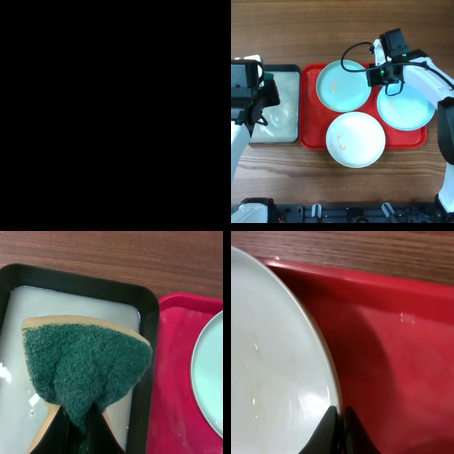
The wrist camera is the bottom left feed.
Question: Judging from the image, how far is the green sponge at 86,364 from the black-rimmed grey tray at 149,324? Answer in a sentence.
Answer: My estimate is 17.2cm.

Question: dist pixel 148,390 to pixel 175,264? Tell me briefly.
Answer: approx 18.7cm

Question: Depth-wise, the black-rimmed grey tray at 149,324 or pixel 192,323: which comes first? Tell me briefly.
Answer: Going with the black-rimmed grey tray at 149,324.

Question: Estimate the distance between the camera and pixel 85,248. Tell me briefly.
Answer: Depth: 27.8cm.

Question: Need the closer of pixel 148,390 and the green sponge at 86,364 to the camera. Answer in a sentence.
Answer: The green sponge at 86,364 is closer.

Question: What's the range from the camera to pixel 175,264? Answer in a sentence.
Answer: Pixel 175,264 sits about 30.0cm away.

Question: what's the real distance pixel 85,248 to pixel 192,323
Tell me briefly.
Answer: About 17.6cm apart.

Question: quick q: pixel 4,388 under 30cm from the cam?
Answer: Yes.

